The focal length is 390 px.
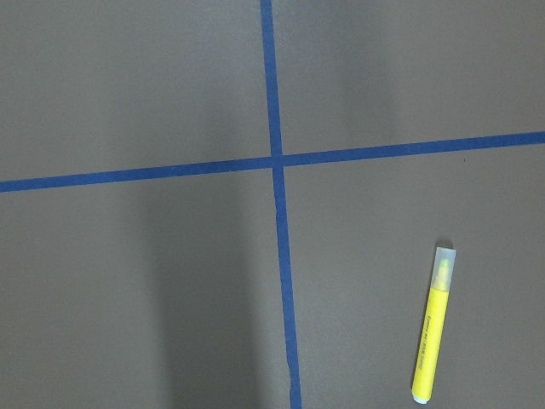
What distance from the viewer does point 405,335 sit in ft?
1.135

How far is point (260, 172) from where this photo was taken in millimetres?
349

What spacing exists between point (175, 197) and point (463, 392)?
12.14 inches

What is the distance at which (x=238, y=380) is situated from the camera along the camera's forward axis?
35.8cm

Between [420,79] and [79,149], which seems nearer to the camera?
[420,79]

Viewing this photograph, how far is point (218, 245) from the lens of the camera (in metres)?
0.354

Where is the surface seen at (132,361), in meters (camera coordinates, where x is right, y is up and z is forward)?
(-0.130, -0.148, 0.365)

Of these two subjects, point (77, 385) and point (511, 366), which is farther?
point (77, 385)

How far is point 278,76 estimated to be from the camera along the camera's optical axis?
0.345 m

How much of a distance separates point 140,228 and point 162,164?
6.2 cm

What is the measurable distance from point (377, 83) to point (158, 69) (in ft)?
0.637

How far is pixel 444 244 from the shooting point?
0.341 metres

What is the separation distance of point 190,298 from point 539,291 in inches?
12.03

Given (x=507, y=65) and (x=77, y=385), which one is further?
(x=77, y=385)

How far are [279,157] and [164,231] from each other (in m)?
0.124

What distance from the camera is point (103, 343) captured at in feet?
1.201

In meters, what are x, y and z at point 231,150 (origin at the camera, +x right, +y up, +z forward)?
(-0.037, 0.047, 0.350)

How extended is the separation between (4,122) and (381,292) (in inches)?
14.93

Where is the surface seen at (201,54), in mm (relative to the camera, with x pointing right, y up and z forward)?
(-63, 132, 349)

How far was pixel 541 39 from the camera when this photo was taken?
329mm

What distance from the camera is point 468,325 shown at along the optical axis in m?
0.342
